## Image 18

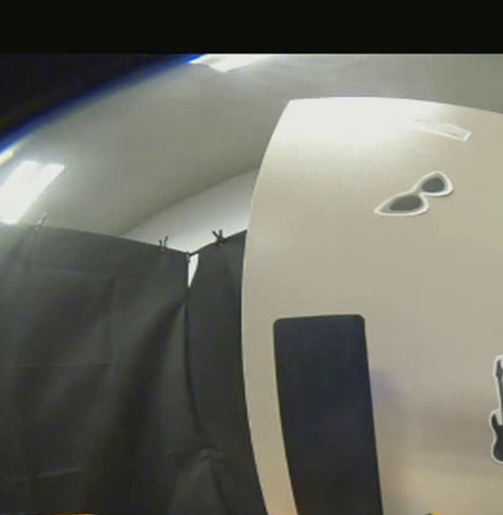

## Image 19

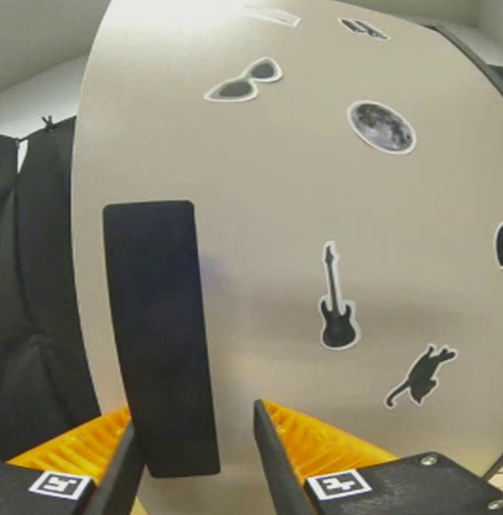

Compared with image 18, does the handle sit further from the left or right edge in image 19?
Right.

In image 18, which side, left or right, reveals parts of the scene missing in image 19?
Left.

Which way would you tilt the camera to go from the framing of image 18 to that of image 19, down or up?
Down.

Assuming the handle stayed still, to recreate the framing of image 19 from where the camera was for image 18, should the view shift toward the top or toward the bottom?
Toward the bottom.

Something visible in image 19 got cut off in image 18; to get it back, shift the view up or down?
Down.

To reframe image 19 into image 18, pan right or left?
Left.

